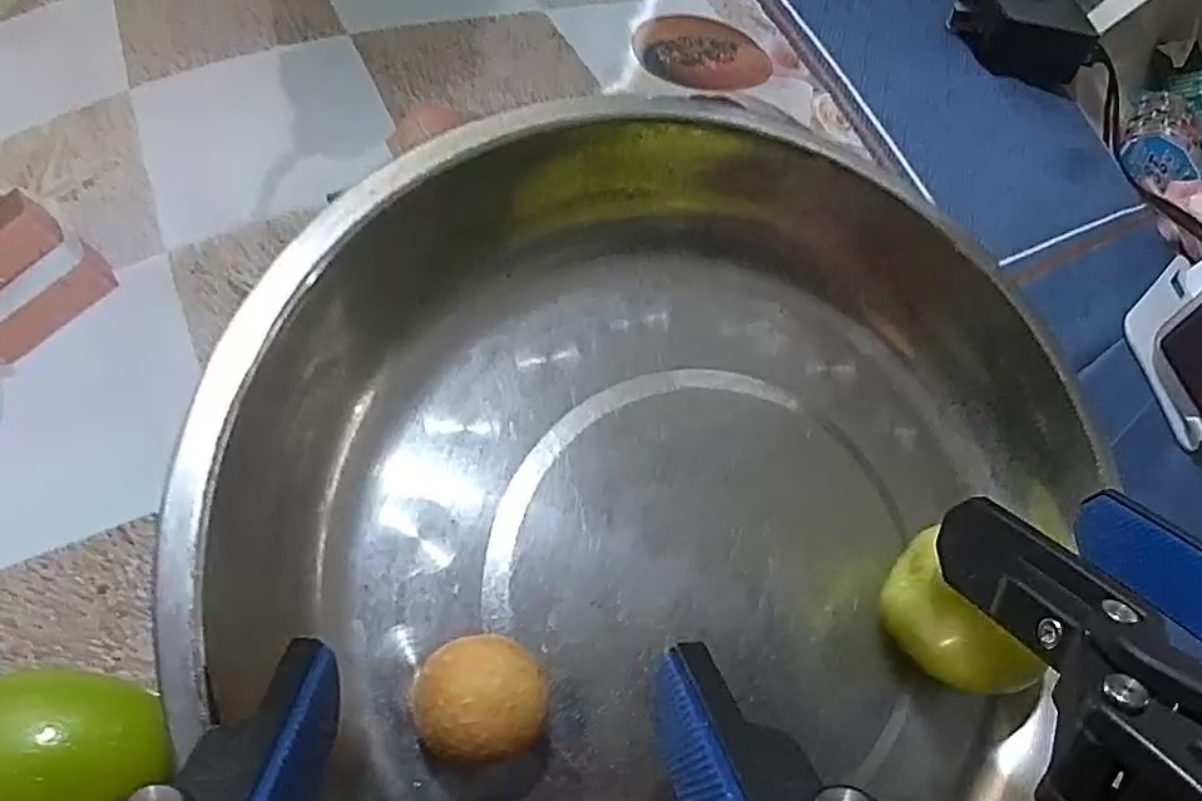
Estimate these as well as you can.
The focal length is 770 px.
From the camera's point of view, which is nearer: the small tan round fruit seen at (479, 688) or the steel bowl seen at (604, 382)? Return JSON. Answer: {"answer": "small tan round fruit"}
